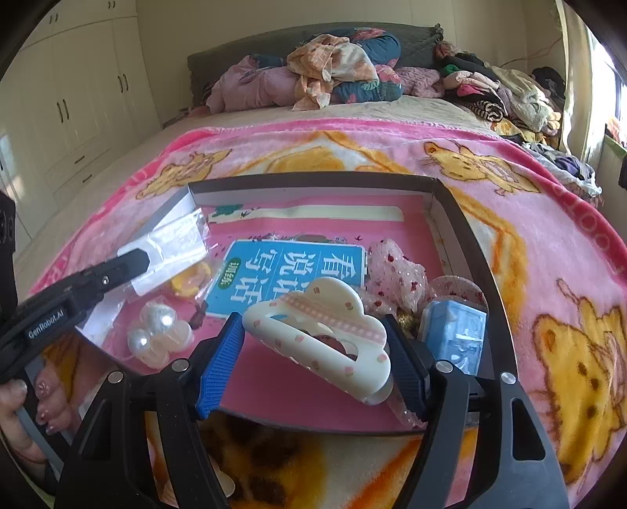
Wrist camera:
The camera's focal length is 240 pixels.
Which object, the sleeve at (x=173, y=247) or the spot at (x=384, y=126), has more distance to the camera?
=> spot at (x=384, y=126)
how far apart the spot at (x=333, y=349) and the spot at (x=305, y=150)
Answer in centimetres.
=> 38.6
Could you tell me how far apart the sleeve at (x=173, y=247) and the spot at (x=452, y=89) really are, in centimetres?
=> 168.1
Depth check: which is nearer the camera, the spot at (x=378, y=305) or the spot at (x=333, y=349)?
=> spot at (x=333, y=349)
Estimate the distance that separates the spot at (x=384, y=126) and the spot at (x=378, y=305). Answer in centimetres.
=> 52.7
